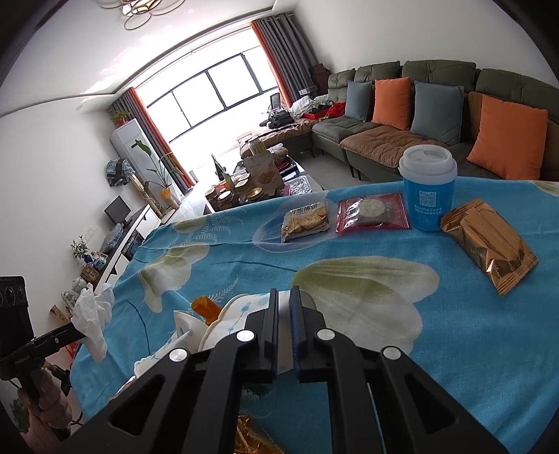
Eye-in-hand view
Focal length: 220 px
In the photo, is the gold packet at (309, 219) right or left of the blue cup?
Answer:
left
What is the depth of the gold packet relative to the blue cup, as seen from the camera: closer or farther?
Answer:
farther
